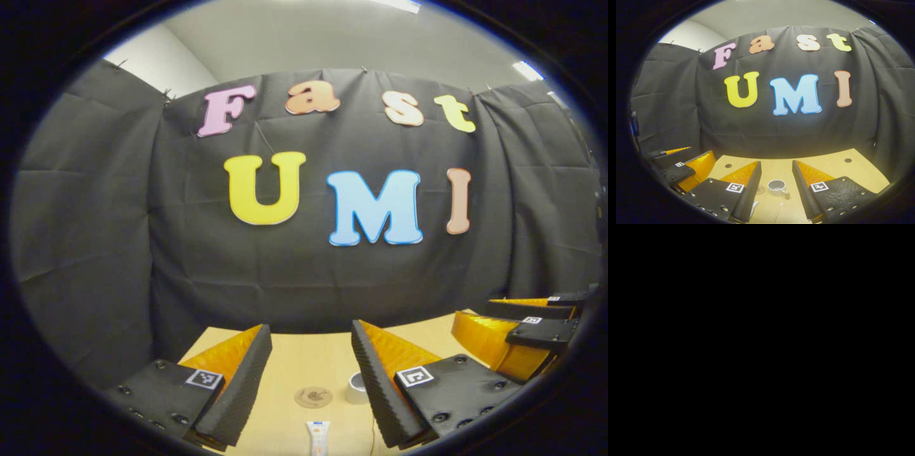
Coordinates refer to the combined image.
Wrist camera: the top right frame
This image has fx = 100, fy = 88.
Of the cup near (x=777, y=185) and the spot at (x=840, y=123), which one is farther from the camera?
The spot at (x=840, y=123).

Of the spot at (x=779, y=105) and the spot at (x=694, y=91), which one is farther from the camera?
The spot at (x=694, y=91).

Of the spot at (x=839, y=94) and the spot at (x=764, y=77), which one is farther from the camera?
The spot at (x=764, y=77).

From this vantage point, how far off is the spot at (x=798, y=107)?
67.7 cm.

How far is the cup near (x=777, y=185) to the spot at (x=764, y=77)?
79.3 cm.

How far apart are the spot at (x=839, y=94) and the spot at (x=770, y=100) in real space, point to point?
51.7 cm.

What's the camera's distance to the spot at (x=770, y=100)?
74.1 cm.

